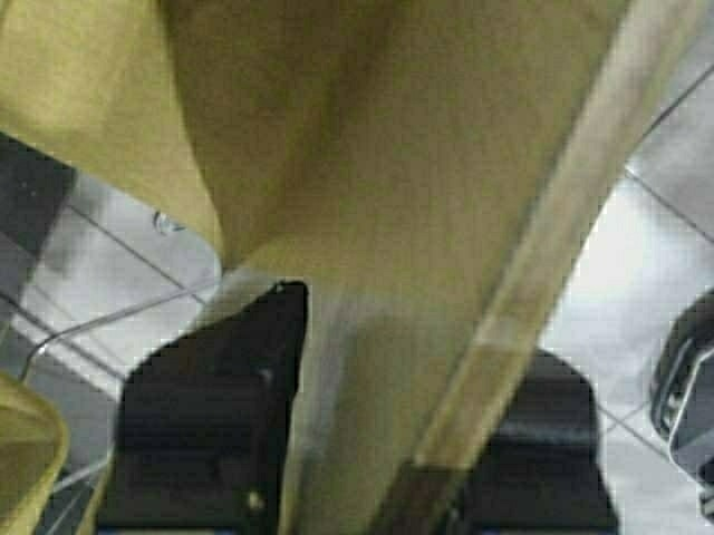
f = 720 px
Looking at this photo, what's the depth of the surface at (x=103, y=289) (cm)?
104.8 cm
Which is the closer of the two, the surface at (x=644, y=488) or the surface at (x=624, y=224)?
The surface at (x=624, y=224)
What is the distance between the camera and the surface at (x=90, y=420) (cm)?
119.2 cm
Tell me the distance from the viewpoint to the surface at (x=35, y=412). Measure in cm.
67.4 cm
From this vantage point, how far off is the surface at (x=90, y=300) (cm)?
106.5 cm
Distance of the surface at (x=65, y=233) from the lens (cm)?
101.1 cm
